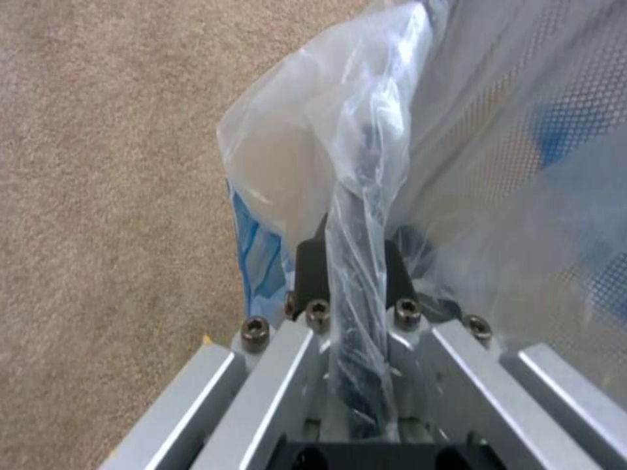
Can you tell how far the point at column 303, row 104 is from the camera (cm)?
16cm.
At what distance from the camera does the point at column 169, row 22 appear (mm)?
339mm.
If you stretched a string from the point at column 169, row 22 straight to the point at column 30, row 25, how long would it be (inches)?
5in.
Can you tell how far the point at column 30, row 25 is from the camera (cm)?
31cm.
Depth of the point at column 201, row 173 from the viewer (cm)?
32cm.
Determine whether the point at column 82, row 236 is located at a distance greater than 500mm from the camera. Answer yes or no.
No.
